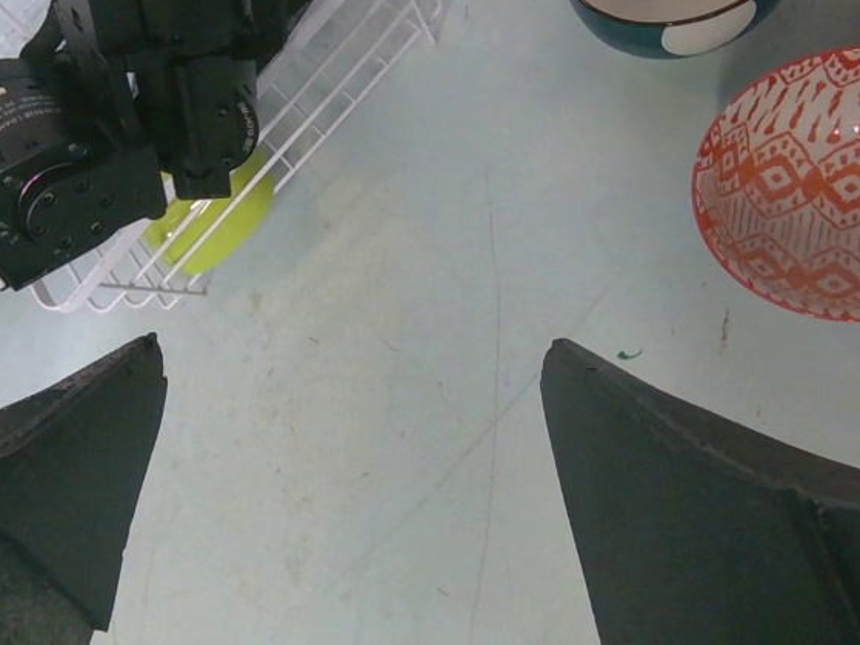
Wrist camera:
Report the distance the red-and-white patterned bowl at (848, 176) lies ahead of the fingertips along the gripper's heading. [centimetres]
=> 14.2 centimetres.
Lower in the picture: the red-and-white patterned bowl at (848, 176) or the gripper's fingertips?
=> The gripper's fingertips.
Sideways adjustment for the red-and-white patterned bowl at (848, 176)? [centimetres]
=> 22.6 centimetres right.
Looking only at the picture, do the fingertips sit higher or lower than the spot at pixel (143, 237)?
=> Lower.
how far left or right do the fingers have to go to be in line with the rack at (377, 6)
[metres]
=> 0.016 metres right.
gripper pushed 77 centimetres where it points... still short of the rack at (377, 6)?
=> Nope.
